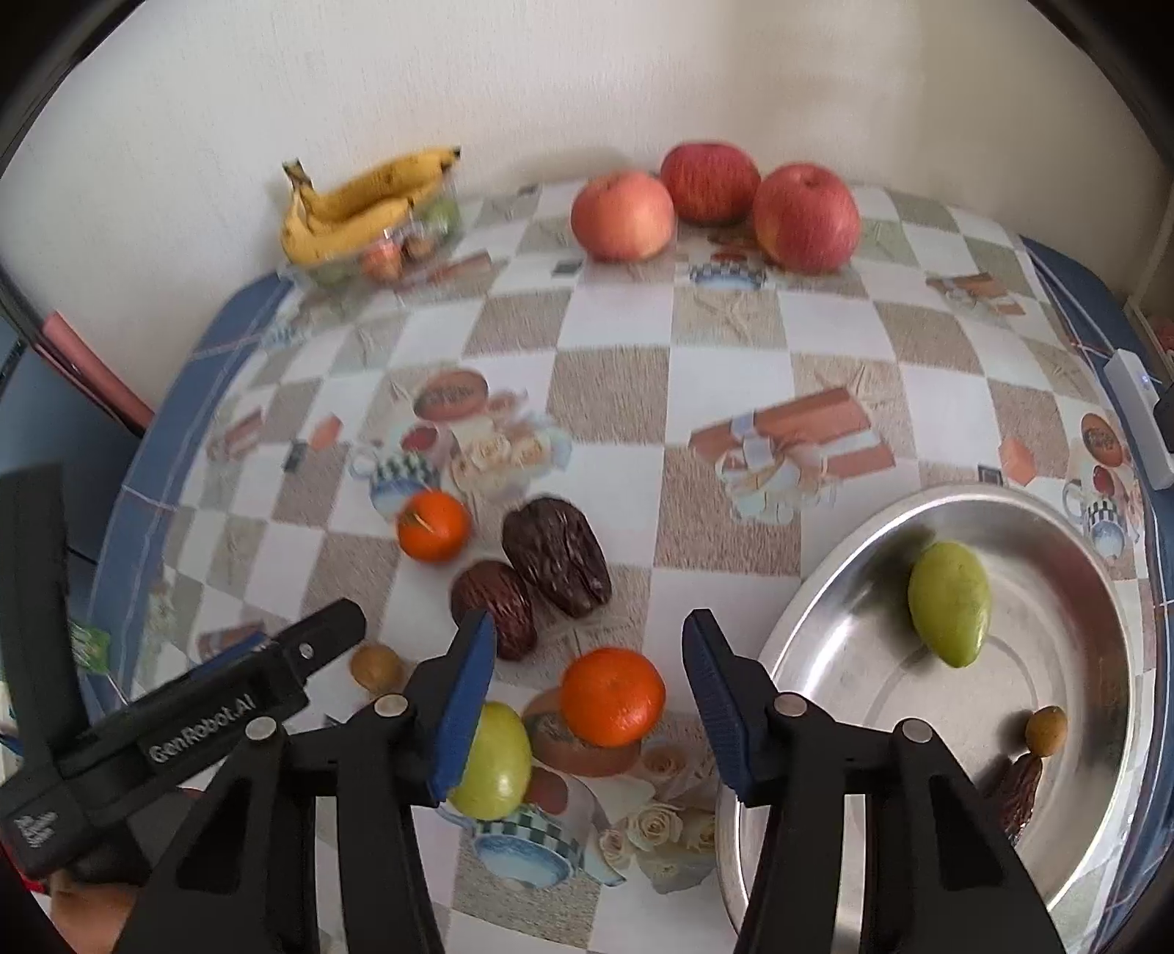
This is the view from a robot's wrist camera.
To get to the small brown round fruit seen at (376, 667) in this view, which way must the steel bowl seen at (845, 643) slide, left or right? left
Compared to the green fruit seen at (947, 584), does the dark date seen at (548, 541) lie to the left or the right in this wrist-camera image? left
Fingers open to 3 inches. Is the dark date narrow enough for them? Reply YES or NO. YES
